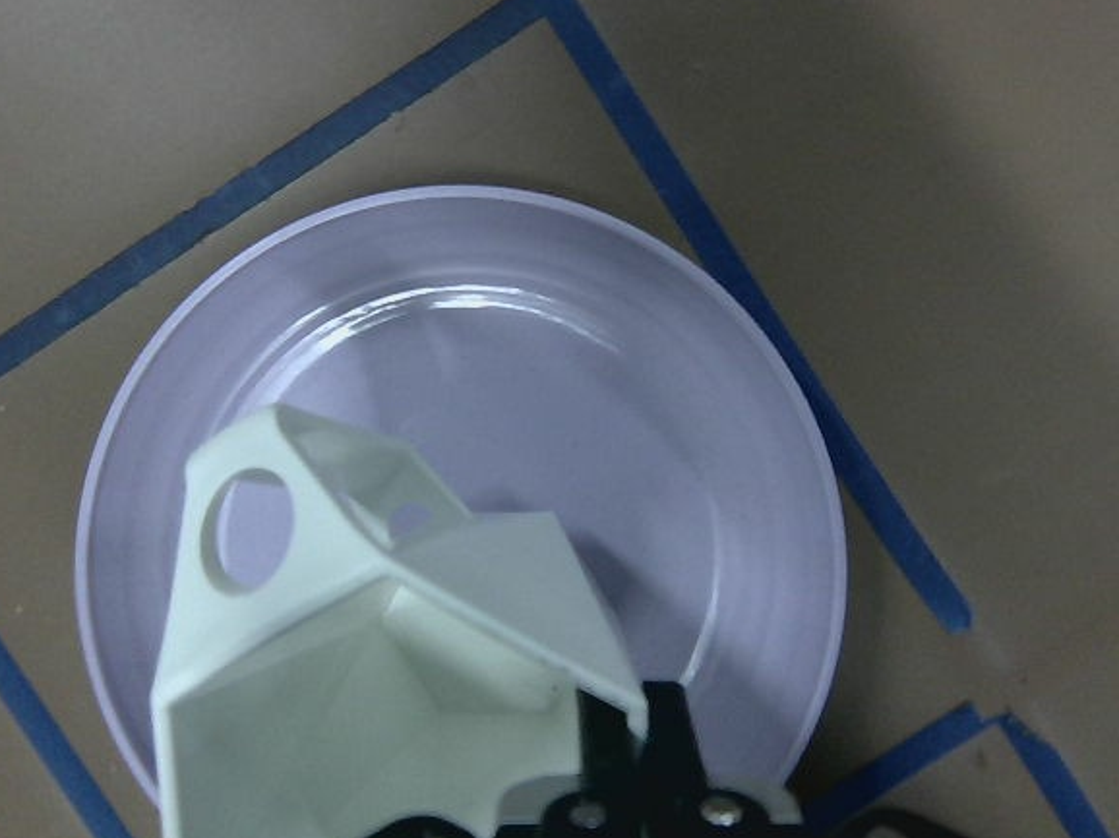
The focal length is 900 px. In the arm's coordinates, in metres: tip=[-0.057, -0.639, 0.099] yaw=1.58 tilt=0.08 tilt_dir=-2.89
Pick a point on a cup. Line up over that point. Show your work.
Cup: at (372, 655)
Going straight down, the gripper lands at: (621, 600)
Gap right in the picture ~ -0.058 m
Gap up in the picture ~ 0.002 m
Picture right, in the arm's axes = (cos(yaw), sin(yaw)) = (cos(1.58), sin(1.58)) = (-0.009, 1.000)
Picture up, in the arm's axes = (-sin(yaw), cos(yaw)) = (-1.000, -0.009)
Move = gap right * picture right + gap up * picture up = -0.058 * (-0.009, 1.000) + 0.002 * (-1.000, -0.009) = (-0.001, -0.058) m
New position = tip + move = (-0.057, -0.639) + (-0.001, -0.058) = (-0.058, -0.697) m
Distance to move = sqrt((-0.001)**2 + (-0.058)**2) = 0.058 m
Lined up before the move (within 0.02 m)? 0.058 >= 0.02, so no
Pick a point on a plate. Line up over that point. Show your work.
Plate: at (587, 384)
Going straight down, the gripper lands at: (621, 600)
Gap right in the picture ~ -0.009 m
Gap up in the picture ~ 0.061 m
Picture right, in the arm's axes = (cos(yaw), sin(yaw)) = (cos(1.58), sin(1.58)) = (-0.009, 1.000)
Picture up, in the arm's axes = (-sin(yaw), cos(yaw)) = (-1.000, -0.009)
Move = gap right * picture right + gap up * picture up = -0.009 * (-0.009, 1.000) + 0.061 * (-1.000, -0.009) = (-0.061, -0.010) m
New position = tip + move = (-0.057, -0.639) + (-0.061, -0.010) = (-0.118, -0.649) m
Distance to move = sqrt((-0.061)**2 + (-0.010)**2) = 0.062 m
Lined up before the move (within 0.02 m)? 0.062 >= 0.02, so no
